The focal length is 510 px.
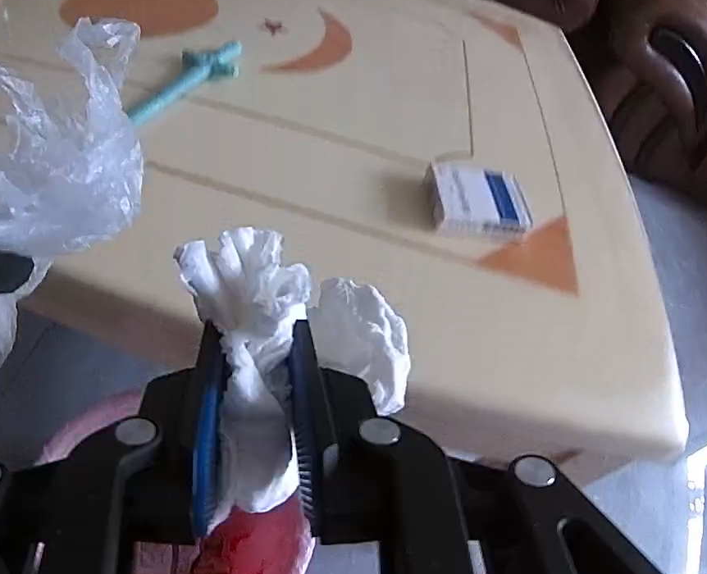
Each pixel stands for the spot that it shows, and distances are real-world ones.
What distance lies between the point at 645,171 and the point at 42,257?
67.82 inches

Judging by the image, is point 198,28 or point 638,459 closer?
point 638,459

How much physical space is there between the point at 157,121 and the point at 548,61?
0.602 meters

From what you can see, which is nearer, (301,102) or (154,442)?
(154,442)

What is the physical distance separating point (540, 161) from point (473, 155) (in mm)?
89

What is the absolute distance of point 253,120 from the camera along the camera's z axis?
435mm

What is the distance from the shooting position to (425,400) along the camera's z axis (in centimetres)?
32.4

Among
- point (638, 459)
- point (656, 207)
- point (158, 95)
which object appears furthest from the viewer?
point (656, 207)

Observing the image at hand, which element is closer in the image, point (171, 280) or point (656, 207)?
point (171, 280)

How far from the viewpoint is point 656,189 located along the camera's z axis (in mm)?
1480

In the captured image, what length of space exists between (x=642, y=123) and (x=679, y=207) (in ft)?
1.144

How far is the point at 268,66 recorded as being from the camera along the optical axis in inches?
19.57

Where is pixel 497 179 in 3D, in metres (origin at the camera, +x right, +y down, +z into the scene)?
(0.131, -0.092, 0.434)

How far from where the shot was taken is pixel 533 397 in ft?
1.105

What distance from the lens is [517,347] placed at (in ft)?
1.177

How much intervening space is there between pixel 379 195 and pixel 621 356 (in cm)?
24.9

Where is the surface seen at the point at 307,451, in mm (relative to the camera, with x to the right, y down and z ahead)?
(-7, 28, 82)

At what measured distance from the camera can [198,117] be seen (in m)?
0.421

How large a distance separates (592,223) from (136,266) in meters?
0.422

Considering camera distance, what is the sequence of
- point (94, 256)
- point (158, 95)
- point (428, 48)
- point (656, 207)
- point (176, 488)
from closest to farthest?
point (176, 488), point (94, 256), point (158, 95), point (428, 48), point (656, 207)

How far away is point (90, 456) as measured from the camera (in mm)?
68

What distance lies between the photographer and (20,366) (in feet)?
2.246

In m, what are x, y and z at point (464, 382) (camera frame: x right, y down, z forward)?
(0.076, 0.065, 0.331)
